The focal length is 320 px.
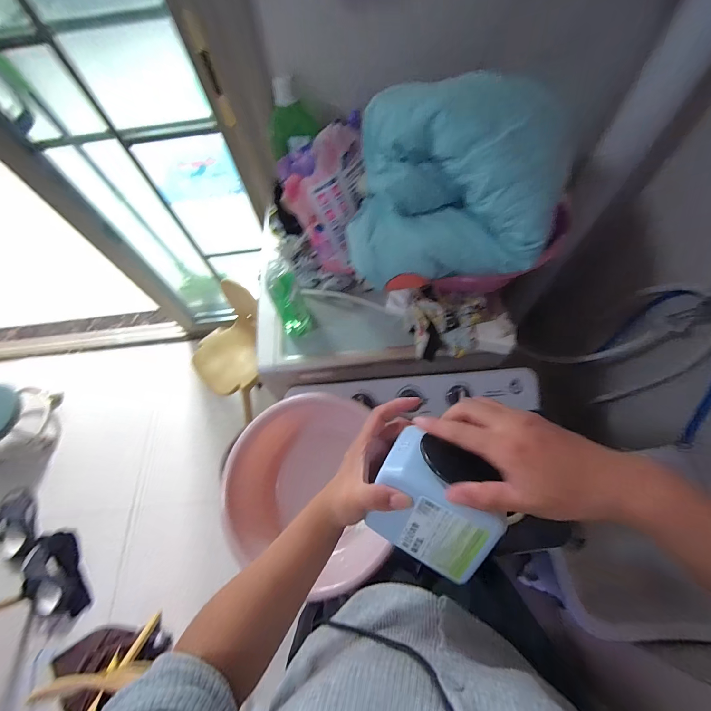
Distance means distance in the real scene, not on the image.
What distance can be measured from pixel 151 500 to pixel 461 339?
4.835ft

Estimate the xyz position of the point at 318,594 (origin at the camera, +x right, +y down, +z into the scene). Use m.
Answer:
(-0.062, 0.397, 0.530)

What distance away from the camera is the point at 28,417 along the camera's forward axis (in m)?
1.397

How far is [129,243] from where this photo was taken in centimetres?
128.1

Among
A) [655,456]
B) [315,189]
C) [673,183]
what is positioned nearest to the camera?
[315,189]

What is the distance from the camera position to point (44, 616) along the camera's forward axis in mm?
1139

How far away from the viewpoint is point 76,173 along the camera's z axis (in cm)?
97.5

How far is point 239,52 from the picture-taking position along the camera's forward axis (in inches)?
26.22

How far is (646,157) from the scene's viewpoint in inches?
31.43

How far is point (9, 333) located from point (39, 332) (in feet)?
0.401

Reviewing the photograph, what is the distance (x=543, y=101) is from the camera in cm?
43.2

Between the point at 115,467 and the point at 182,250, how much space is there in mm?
1024

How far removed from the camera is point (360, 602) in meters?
0.398

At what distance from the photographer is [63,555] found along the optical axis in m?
1.231

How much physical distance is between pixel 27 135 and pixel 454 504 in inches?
51.93

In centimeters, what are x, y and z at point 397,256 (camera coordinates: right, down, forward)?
(7.1, -16.7, 53.8)

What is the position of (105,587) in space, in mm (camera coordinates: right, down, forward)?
(-962, 895, 1231)

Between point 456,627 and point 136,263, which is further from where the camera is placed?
point 136,263

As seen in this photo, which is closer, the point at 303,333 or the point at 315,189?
the point at 315,189

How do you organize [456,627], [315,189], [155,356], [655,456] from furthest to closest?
[155,356] > [655,456] > [315,189] > [456,627]

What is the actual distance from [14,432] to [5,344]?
53.2 cm

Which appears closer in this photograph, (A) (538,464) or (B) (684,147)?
(A) (538,464)

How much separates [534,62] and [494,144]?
67.0 centimetres
